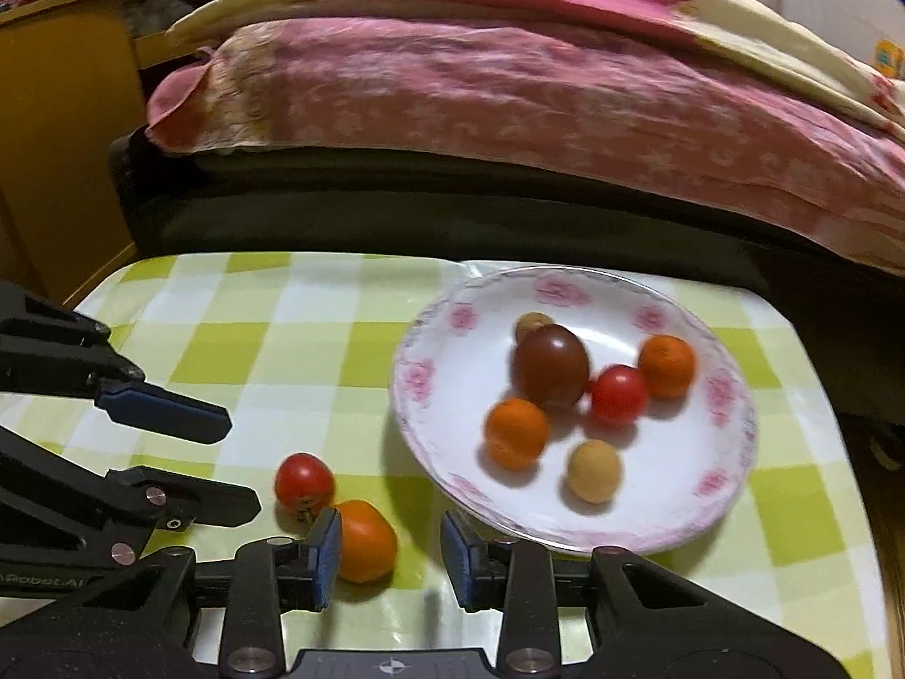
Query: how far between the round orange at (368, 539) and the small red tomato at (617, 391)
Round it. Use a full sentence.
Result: The estimated distance from the small red tomato at (617, 391) to the round orange at (368, 539) is 0.13 m.
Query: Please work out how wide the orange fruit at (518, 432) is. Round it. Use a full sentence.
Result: The estimated width of the orange fruit at (518, 432) is 0.03 m.
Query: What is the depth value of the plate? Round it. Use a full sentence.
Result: The plate sits 0.20 m from the camera.
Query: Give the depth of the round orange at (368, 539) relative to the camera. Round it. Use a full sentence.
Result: Along the camera's viewing axis, the round orange at (368, 539) is 0.18 m out.
